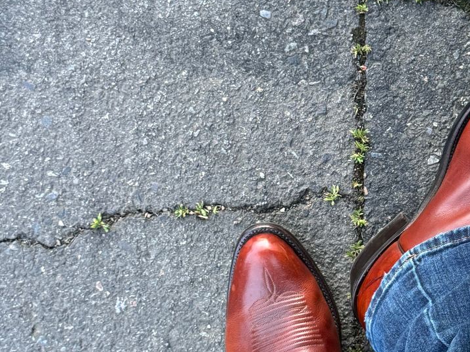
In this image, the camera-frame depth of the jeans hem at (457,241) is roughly 68cm.
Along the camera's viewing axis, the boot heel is 71cm out.
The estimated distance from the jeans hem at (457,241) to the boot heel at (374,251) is 7cm.
